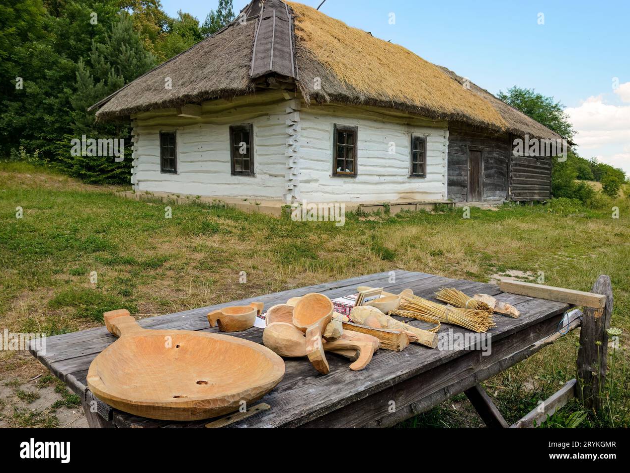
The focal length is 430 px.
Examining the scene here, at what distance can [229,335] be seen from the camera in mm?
1715

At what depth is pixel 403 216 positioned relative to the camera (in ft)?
35.6

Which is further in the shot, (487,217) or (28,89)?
(28,89)

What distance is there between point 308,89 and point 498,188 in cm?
1060

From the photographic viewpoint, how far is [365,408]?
1.39 meters

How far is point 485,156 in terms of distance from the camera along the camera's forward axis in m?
15.5

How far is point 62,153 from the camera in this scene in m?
16.2

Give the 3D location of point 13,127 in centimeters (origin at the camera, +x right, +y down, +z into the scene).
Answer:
(-1190, -432, 1705)

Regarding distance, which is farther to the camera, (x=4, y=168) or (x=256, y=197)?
(x=4, y=168)

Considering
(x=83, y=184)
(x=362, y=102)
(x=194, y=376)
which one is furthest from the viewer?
(x=83, y=184)

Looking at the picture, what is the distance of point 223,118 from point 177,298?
7351mm

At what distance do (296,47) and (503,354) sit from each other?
30.5 ft

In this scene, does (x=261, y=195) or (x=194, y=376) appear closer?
(x=194, y=376)

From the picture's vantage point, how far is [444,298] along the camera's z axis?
7.30 ft

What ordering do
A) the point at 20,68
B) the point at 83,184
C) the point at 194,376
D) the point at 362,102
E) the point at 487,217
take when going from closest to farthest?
the point at 194,376 → the point at 362,102 → the point at 487,217 → the point at 83,184 → the point at 20,68

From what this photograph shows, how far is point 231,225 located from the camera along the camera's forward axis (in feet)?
25.7

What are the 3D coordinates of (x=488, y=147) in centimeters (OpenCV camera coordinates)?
(629, -321, 1556)

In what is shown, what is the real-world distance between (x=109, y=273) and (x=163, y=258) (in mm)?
758

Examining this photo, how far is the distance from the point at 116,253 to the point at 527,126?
53.2 ft

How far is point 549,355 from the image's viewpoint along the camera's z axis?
11.0 ft

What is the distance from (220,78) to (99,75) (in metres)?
9.65

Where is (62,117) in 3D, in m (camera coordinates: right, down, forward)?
(-9.81, -4.62, 16.79)

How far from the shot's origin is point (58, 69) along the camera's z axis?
17.0 metres
